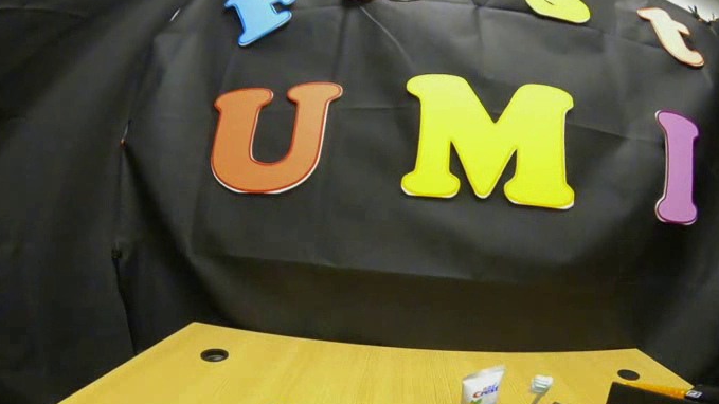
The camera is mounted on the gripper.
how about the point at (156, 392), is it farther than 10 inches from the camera Yes
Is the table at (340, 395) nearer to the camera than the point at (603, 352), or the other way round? The table at (340, 395)
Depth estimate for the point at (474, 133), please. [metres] 0.639 metres
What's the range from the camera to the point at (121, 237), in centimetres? 63.2 centimetres
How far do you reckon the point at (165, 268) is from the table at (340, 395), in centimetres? 51.9 centimetres
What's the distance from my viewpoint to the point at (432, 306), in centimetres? 58.5 centimetres
